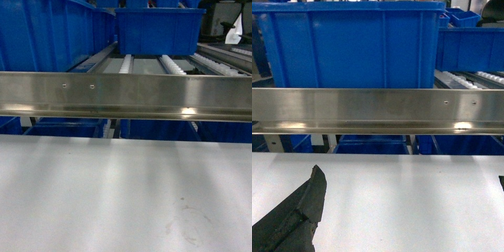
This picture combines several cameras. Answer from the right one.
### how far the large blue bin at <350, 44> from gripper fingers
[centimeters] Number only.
36.0

